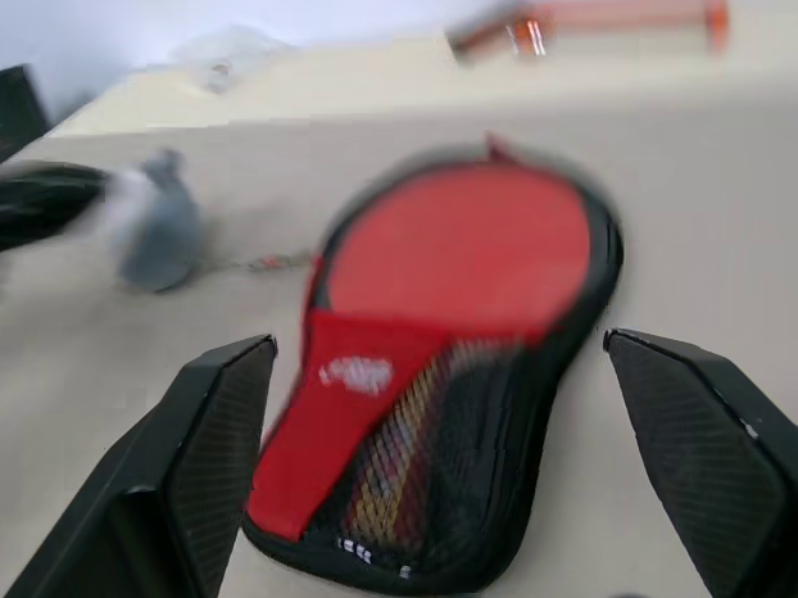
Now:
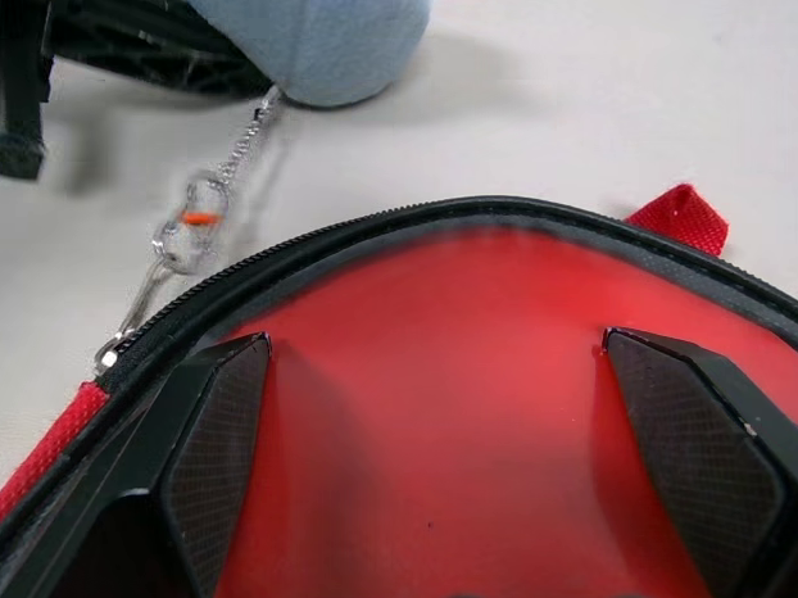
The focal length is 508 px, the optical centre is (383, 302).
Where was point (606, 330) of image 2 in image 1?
on the gripper
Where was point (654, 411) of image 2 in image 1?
on the gripper
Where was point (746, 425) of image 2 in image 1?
on the gripper
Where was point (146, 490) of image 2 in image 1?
on the gripper
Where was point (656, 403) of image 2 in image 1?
on the gripper
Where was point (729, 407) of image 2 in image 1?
on the gripper
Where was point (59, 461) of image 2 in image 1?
on the gripper
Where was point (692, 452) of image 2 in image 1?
on the gripper
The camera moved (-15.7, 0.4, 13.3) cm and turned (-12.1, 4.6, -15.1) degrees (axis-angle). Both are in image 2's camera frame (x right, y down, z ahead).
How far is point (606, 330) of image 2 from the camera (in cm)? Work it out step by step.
Match in image 1: it moves with the camera, so can't triangulate
Depth ~ 10.5 cm
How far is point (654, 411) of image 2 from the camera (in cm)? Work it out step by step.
Match in image 1: it moves with the camera, so can't triangulate
Depth ~ 8.4 cm
